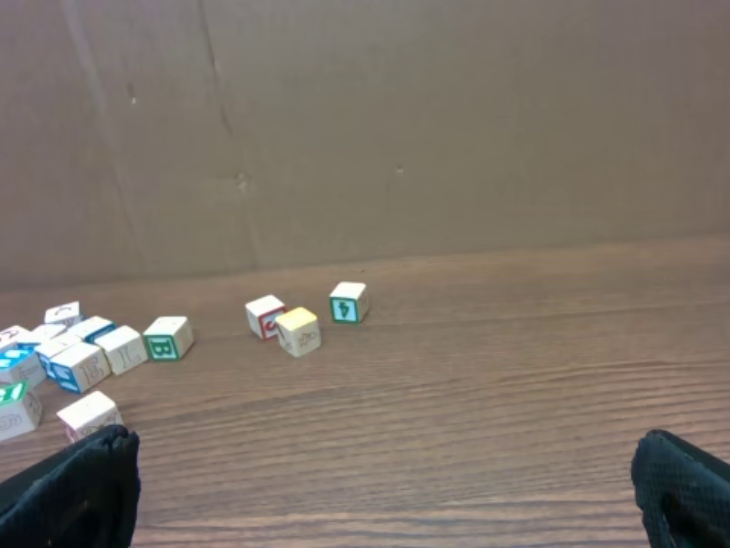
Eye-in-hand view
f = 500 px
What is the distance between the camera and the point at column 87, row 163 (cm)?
approx. 60.1 centimeters

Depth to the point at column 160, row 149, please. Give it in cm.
approx. 58.9 centimeters

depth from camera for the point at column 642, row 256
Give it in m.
approx. 0.566 meters

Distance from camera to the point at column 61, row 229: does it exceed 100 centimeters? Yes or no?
no

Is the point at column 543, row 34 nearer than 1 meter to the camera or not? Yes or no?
yes

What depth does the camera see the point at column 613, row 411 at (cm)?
approx. 34.7 centimeters

